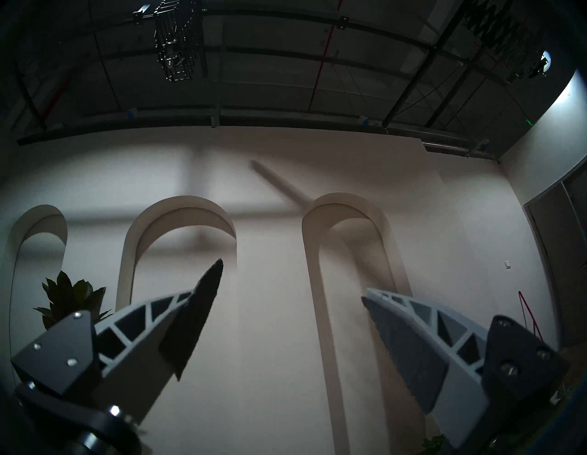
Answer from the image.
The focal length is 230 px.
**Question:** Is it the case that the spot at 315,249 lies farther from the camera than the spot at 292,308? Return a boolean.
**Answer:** true

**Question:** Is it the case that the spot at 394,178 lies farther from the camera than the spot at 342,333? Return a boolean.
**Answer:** true

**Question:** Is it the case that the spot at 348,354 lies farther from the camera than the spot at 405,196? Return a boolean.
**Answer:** false

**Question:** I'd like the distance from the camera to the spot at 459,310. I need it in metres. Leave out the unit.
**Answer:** 1.62

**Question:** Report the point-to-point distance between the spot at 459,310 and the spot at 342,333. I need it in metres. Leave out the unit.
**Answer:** 0.99

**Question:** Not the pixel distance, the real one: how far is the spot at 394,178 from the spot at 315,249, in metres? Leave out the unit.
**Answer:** 1.09

